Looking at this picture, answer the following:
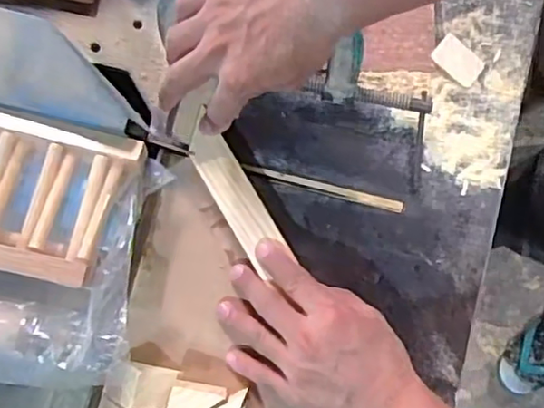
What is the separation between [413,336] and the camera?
0.534 meters

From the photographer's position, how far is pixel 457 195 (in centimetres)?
54.1

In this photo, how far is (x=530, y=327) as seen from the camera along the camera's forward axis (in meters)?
1.243

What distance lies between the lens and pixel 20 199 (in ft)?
1.628

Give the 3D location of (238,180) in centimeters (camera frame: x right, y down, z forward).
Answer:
(-2.7, -2.0, 52.5)

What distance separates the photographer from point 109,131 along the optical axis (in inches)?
18.81

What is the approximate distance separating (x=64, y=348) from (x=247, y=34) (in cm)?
26.1

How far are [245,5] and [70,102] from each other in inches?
5.95

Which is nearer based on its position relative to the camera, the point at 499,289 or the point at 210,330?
the point at 210,330

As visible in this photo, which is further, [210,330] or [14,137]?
[210,330]

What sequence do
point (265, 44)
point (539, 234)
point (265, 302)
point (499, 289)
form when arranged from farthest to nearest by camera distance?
1. point (499, 289)
2. point (539, 234)
3. point (265, 302)
4. point (265, 44)

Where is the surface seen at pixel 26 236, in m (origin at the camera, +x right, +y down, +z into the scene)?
(-0.176, 0.023, 0.468)

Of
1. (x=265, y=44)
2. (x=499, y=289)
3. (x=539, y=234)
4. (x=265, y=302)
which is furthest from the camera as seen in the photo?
(x=499, y=289)

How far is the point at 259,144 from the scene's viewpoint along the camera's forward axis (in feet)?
1.829

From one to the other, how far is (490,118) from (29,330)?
41.5cm

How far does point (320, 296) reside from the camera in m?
0.487

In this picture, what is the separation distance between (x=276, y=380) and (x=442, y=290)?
16.5 centimetres

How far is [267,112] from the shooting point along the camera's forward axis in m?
0.558

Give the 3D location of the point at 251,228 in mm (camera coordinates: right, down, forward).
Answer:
(-16, 20, 519)

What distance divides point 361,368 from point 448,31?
0.310m

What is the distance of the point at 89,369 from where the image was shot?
1.503 feet

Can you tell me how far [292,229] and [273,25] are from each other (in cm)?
18.6
